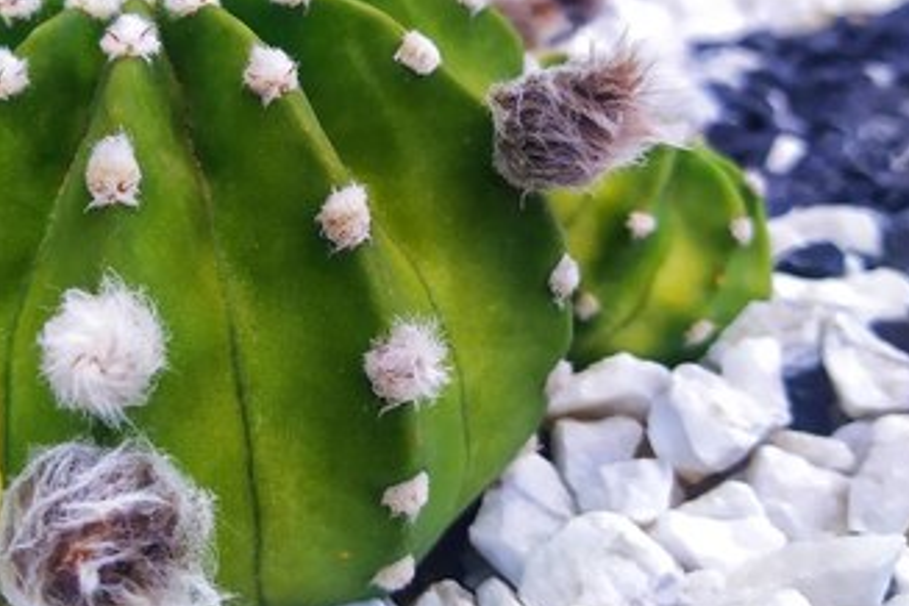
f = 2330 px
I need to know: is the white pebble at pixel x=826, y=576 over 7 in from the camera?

Yes.

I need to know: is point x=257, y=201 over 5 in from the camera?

Yes.

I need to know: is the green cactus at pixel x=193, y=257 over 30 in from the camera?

No.

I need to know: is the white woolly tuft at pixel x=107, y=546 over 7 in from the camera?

Yes.

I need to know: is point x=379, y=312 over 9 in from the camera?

Yes.

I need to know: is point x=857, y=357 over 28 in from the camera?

No.

